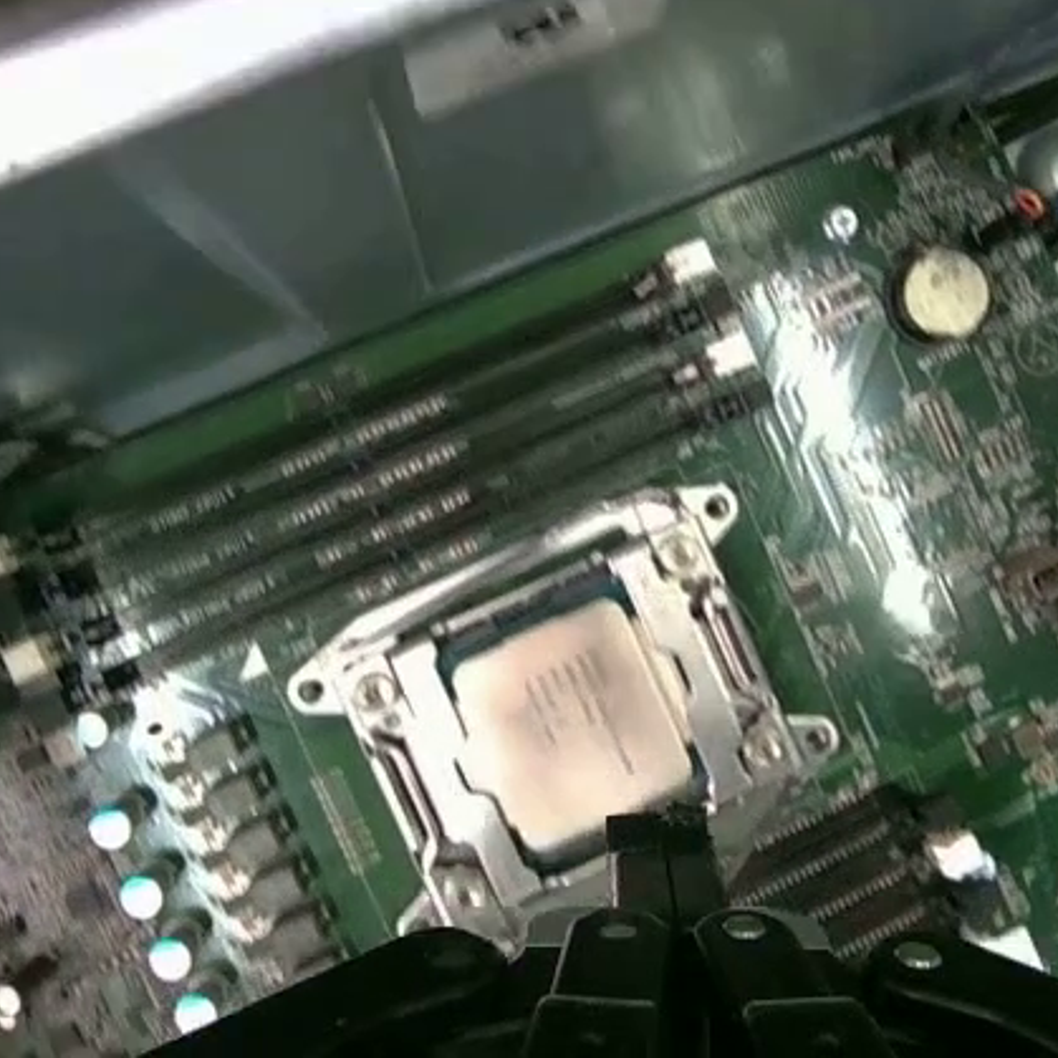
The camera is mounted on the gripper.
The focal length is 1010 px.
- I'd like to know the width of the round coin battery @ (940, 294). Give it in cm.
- 2.3cm.
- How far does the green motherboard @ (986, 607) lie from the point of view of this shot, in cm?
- 22.7cm.
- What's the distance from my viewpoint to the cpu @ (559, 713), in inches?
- 8.1in.
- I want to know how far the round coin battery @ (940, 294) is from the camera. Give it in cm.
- 22.1cm.
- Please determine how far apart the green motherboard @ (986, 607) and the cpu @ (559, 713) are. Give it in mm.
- 100mm.
